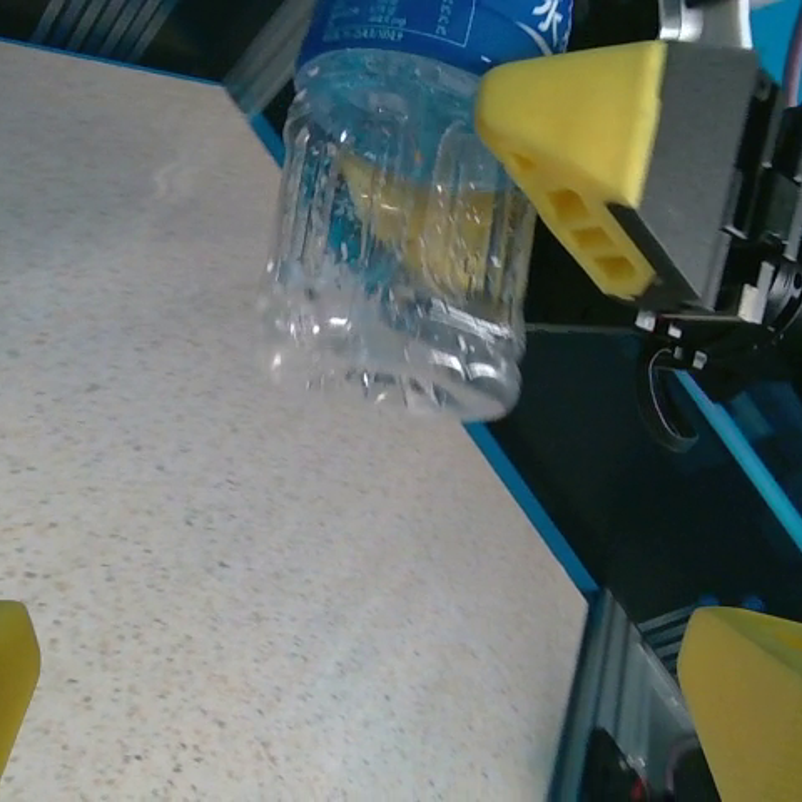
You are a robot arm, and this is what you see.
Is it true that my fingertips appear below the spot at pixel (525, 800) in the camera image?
no
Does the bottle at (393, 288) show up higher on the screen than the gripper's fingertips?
yes
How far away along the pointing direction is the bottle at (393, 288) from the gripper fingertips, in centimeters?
7.8 cm
